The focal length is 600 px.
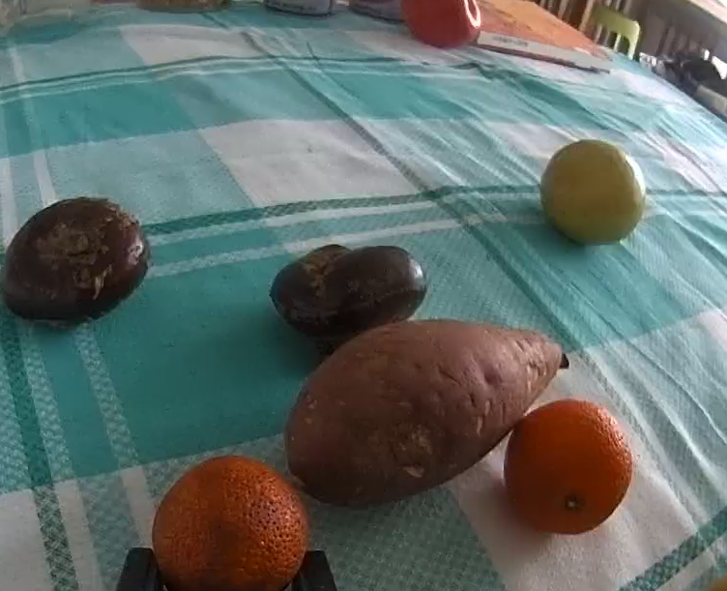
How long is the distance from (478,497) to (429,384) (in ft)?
0.143

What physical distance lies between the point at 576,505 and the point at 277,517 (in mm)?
77

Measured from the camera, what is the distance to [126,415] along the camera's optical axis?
0.142 metres

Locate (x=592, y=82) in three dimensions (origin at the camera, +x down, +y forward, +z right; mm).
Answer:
(-219, 549, 237)

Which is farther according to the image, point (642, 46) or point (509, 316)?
point (642, 46)

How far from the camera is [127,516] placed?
0.398 feet

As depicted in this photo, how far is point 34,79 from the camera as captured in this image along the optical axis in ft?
0.977

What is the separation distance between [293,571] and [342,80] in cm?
31.7

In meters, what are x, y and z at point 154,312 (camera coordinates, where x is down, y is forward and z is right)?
(0.004, 0.172, -0.063)

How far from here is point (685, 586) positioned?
0.144 metres

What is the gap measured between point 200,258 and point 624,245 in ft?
0.694

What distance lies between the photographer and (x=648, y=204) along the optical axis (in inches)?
13.44

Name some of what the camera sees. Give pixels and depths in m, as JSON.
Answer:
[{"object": "red apple", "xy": [440, 9], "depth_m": 0.451}, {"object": "green checked tablecloth", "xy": [133, 123], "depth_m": 0.266}, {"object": "rough orange tangerine", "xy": [230, 534], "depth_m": 0.095}, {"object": "green citrus", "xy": [593, 192], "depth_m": 0.249}, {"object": "sweet potato", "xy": [409, 418], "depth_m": 0.122}]

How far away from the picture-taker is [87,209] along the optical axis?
6.39 inches

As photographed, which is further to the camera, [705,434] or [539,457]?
[705,434]

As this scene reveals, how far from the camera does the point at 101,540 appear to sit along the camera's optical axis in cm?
11.5

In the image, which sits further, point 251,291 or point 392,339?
point 251,291

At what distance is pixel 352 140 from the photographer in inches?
11.46
